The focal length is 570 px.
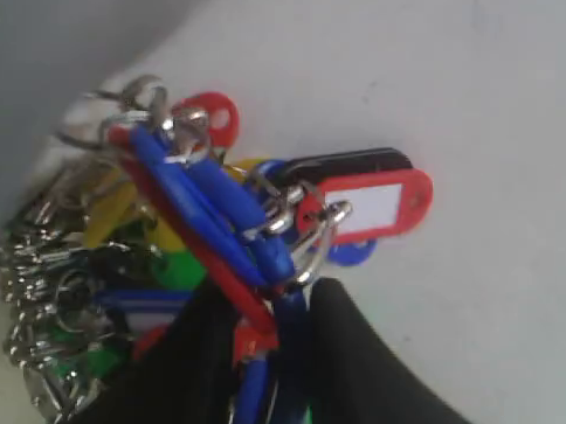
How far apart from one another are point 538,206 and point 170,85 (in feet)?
0.40

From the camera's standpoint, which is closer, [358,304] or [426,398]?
[426,398]

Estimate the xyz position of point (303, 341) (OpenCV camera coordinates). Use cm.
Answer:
(0.4, 2.3, 10.4)

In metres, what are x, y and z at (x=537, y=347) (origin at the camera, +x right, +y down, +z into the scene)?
(0.084, 0.044, 0.197)

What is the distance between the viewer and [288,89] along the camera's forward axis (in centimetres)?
17.6

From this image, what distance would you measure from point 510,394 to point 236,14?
0.508 ft

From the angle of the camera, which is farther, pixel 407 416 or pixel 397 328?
pixel 397 328

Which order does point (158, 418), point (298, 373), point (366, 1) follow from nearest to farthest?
point (158, 418) → point (298, 373) → point (366, 1)

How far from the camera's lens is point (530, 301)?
193 mm

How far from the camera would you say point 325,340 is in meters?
0.10

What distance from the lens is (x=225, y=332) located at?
0.10m

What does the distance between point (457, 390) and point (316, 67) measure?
0.12 m

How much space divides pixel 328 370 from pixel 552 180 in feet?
0.39

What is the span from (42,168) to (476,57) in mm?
135

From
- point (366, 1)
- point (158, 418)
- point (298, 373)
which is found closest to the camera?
point (158, 418)

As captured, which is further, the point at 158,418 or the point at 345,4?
the point at 345,4

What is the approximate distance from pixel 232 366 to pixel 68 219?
8.7cm

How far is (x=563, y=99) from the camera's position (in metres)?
0.17

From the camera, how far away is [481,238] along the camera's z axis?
0.614 feet

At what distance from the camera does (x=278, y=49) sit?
0.565 ft

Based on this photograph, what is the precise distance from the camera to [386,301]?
0.20 metres

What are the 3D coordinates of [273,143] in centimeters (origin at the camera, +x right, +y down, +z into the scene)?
(-0.3, -2.2, 18.2)

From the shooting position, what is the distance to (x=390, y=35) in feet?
0.55
